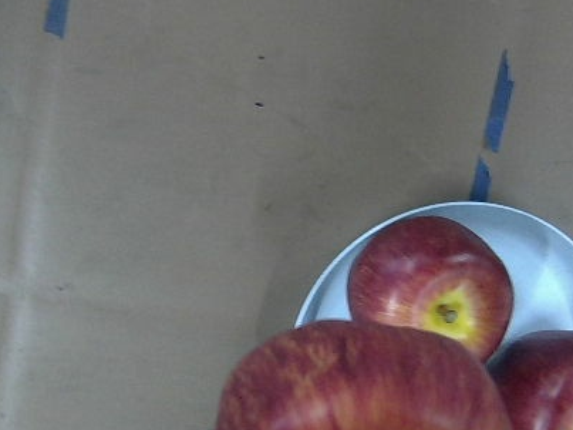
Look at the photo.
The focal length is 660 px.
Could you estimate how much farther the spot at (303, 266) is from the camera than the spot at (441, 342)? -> 21.8 centimetres
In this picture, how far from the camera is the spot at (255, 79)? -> 34.5 centimetres
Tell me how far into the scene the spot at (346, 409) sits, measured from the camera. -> 12.7 centimetres
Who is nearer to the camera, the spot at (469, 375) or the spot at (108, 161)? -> The spot at (469, 375)
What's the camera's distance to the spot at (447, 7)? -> 34.6 centimetres
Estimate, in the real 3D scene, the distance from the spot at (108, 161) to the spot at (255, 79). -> 8.7 centimetres
